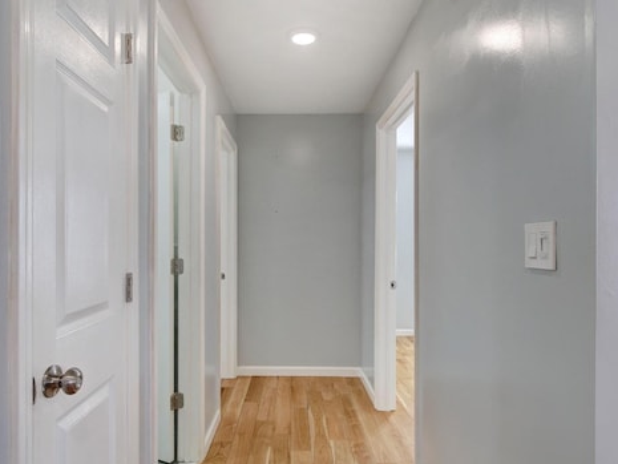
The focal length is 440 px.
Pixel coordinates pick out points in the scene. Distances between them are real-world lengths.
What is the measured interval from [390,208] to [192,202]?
153cm

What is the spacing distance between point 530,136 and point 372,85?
2.37 m

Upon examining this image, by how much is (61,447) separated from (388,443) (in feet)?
7.21

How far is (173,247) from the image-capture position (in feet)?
7.88

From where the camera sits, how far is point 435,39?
6.80 ft

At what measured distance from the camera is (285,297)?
4.10 meters

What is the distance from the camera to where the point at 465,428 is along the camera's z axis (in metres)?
1.62

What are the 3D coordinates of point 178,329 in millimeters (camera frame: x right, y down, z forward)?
(-725, 541, 2389)

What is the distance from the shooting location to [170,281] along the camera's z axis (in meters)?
2.38

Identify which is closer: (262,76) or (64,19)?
(64,19)

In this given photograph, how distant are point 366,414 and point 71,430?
2.53 m

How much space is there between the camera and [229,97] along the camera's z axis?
3.65 m

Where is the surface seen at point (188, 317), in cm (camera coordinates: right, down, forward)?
(-67, 47, 238)

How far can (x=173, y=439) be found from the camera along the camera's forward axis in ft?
7.69

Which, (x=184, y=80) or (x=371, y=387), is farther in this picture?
(x=371, y=387)

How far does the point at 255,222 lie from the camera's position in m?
4.12

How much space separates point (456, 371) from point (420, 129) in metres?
1.17

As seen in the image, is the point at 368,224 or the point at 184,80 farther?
the point at 368,224

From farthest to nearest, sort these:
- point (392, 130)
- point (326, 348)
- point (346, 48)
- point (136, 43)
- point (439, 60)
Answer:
1. point (326, 348)
2. point (392, 130)
3. point (346, 48)
4. point (439, 60)
5. point (136, 43)

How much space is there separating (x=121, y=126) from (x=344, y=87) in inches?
95.7

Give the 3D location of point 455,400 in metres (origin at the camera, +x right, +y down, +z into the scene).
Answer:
(0.57, 0.66, 1.74)

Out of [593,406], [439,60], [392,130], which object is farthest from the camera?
[392,130]

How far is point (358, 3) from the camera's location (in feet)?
7.37
